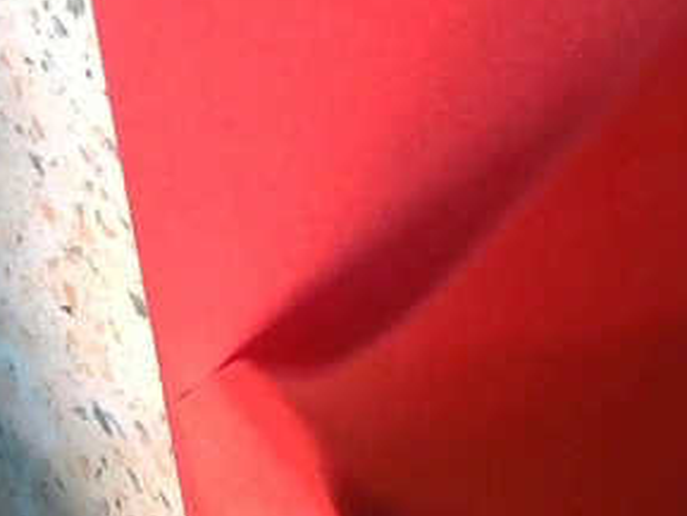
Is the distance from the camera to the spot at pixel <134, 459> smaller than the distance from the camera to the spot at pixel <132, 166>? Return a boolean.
false
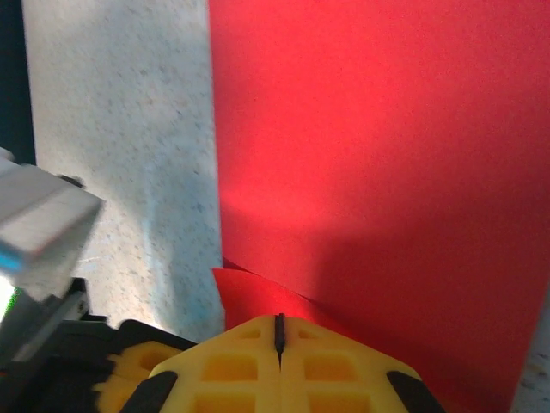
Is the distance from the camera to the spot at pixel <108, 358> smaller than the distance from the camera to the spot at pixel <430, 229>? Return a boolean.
false
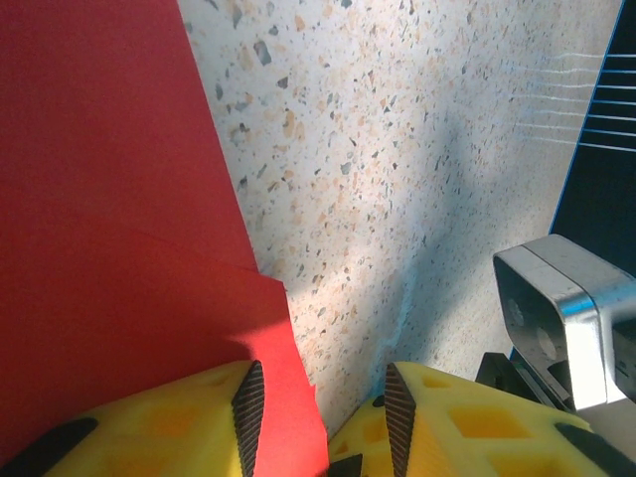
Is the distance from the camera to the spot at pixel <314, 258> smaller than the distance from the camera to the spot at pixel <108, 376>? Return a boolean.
false
